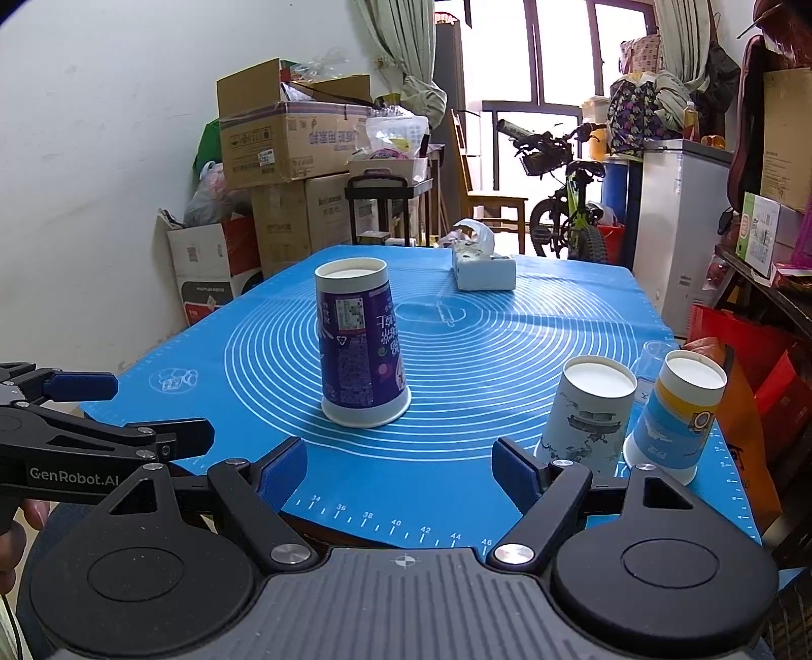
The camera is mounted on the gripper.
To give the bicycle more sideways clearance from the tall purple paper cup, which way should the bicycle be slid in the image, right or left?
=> Right
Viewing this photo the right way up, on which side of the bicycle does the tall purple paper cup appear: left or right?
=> Left
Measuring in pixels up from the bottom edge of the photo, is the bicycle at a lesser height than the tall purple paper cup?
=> No
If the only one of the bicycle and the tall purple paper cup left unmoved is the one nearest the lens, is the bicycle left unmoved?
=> No
